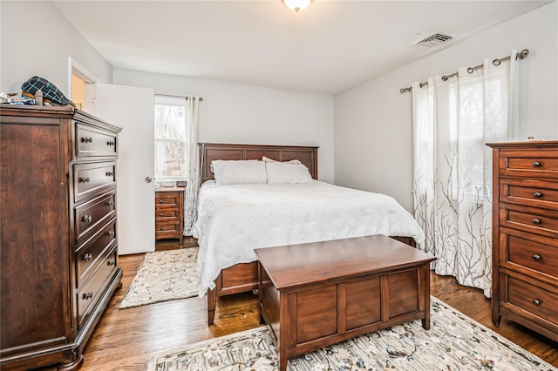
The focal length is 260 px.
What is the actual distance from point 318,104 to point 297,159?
1.17 metres

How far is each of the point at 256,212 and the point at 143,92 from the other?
242 centimetres

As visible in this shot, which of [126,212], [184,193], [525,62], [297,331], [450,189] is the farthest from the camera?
[184,193]

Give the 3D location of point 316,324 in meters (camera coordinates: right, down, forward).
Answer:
(0.21, 0.79, 1.48)

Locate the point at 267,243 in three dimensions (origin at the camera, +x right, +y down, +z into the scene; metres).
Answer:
(-0.09, 0.44, 1.98)

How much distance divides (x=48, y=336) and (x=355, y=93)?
4.45 meters

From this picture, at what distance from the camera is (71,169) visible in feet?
4.55

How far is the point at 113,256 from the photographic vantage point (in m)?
2.24

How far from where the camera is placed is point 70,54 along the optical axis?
2.43m

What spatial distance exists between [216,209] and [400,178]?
100 inches

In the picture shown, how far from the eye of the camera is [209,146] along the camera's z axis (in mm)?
4031

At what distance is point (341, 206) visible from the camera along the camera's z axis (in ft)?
7.37

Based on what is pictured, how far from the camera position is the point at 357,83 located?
13.6 ft

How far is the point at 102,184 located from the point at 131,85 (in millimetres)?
2420

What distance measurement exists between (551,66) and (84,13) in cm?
382

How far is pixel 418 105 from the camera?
9.95ft

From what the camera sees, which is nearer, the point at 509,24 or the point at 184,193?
the point at 509,24

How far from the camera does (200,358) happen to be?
60.7 inches

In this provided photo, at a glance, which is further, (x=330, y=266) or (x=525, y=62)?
(x=525, y=62)

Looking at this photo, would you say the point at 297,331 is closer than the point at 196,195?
Yes

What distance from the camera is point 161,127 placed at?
402 cm

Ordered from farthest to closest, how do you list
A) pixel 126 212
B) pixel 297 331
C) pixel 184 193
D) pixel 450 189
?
pixel 184 193, pixel 126 212, pixel 450 189, pixel 297 331

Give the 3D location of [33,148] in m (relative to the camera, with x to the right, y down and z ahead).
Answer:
(-1.21, -0.18, 1.29)
